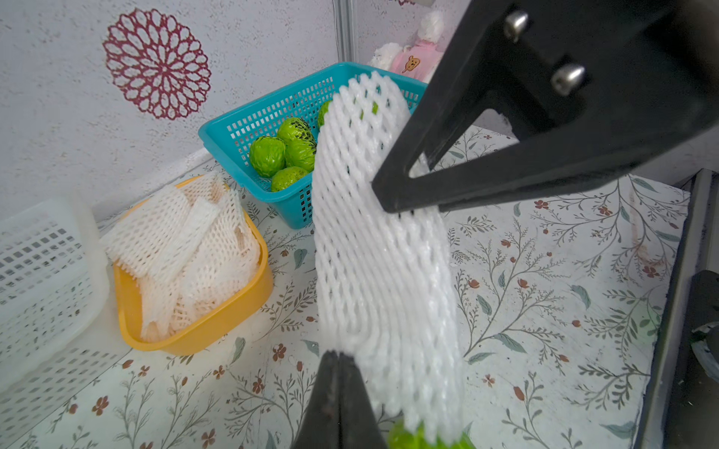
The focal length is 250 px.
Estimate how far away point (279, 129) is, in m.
0.482
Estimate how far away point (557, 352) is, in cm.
25.6
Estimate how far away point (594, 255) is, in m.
0.317
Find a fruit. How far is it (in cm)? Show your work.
Pixel: (268, 147)
Endpoints: (249, 156), (285, 157)
Size in the image = sqrt((285 - 249)**2 + (157 - 156)**2) = 36 px
Real size ~ 6.2 cm
Distance from the camera = focal length * real size / size in the image = 250 * 6.2 / 36 = 43.1 cm
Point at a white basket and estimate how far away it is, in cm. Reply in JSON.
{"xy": [56, 354], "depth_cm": 21.7}
